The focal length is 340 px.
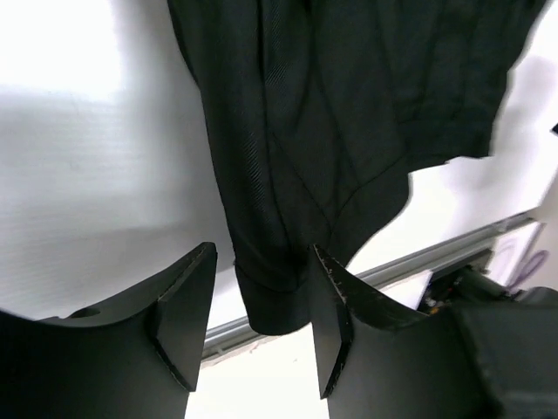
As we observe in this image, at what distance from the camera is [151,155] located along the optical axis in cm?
16.6

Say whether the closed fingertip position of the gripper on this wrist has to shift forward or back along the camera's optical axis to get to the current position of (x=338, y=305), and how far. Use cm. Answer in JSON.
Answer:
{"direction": "back", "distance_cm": 6.8}

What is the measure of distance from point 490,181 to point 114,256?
0.455 meters

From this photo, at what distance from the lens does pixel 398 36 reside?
0.223m

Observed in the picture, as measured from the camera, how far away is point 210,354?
0.264m

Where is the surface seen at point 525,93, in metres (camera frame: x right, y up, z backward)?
(0.286, 0.133, -0.384)

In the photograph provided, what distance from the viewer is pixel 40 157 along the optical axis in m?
0.139

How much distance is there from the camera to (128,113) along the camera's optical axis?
15.2 centimetres

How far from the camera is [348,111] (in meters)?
0.212

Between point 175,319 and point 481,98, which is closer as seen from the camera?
point 175,319

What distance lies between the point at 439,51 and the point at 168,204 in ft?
0.745

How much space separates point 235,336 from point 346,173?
153 millimetres

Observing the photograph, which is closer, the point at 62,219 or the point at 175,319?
the point at 175,319

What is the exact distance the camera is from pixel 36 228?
0.150 meters

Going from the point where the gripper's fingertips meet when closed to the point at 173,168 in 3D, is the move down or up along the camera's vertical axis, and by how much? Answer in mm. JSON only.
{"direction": "up", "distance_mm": 39}

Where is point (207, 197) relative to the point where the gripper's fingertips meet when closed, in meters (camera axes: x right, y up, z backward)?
(-0.032, 0.025, -0.046)

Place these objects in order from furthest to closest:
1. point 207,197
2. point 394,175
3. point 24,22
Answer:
point 394,175 → point 207,197 → point 24,22

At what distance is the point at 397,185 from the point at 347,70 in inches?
4.01

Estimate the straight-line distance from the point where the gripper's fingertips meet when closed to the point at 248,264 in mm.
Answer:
28

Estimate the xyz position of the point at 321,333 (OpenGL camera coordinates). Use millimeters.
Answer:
(15, -37, -104)

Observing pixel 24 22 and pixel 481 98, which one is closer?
pixel 24 22

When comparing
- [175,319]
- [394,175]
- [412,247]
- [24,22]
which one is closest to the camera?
[175,319]

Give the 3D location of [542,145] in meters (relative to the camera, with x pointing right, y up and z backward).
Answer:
(0.399, 0.098, -0.502)

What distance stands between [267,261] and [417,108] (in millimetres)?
182

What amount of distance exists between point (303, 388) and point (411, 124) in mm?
296

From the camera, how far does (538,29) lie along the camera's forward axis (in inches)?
13.13

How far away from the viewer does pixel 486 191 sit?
17.76 inches
